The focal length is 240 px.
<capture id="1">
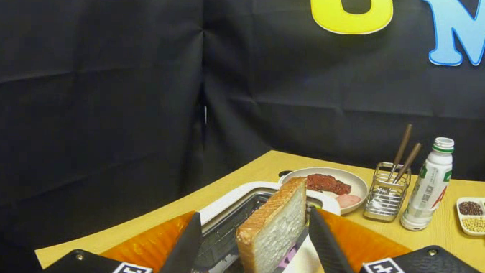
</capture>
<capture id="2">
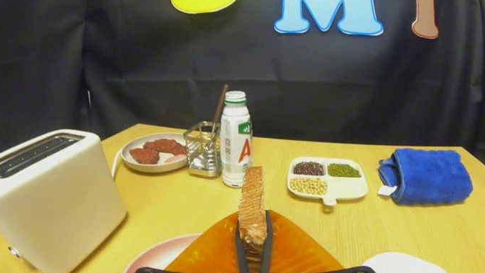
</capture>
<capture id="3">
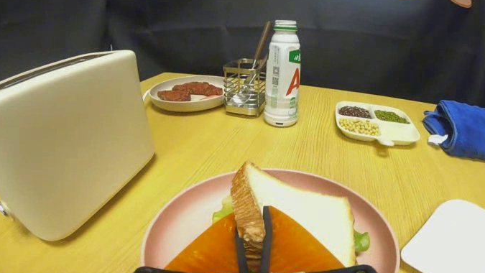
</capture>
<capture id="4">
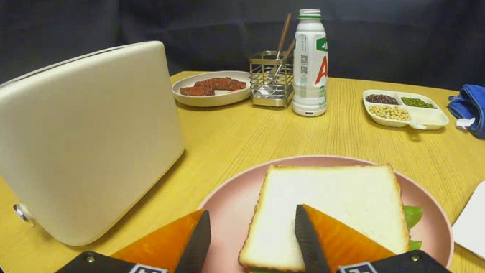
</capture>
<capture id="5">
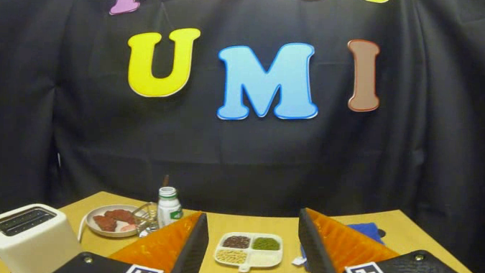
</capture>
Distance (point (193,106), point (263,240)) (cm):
55.9
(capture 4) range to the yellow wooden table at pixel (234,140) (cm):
32.5
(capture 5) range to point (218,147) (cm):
82.1
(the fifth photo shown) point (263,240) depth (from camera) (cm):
52.1
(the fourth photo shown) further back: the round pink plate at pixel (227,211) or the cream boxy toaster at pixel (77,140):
round pink plate
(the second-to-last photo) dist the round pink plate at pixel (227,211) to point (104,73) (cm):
16.5
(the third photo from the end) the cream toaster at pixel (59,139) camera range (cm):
15.2
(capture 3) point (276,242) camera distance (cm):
10.4
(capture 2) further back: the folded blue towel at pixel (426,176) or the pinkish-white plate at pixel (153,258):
folded blue towel
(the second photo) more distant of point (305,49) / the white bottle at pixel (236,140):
point (305,49)
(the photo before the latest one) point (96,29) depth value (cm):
72.1
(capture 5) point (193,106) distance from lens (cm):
82.4
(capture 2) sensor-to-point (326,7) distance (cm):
59.3
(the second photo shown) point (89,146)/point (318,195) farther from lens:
point (318,195)
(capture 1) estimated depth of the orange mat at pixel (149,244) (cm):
10.4
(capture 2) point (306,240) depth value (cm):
10.3
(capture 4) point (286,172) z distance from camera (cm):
18.9
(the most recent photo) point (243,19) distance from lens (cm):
78.9
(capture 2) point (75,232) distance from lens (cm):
20.8
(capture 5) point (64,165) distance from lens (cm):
90.4
